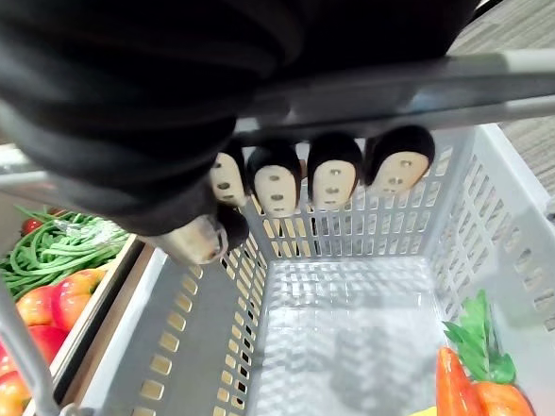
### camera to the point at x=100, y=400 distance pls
6.0 in

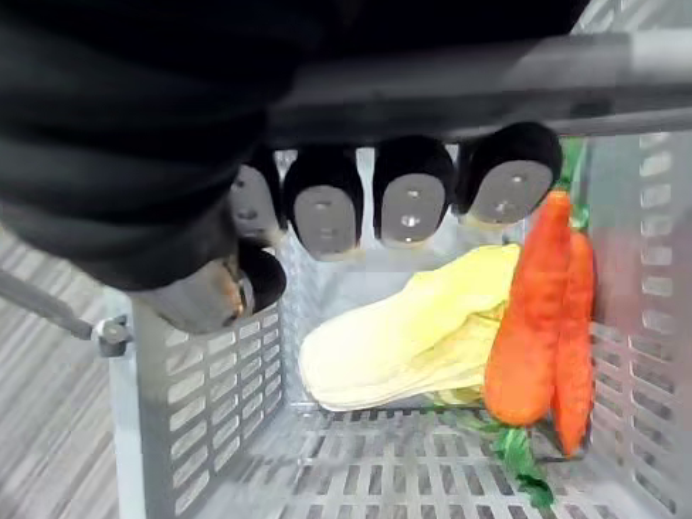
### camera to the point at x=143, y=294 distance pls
3.0 in

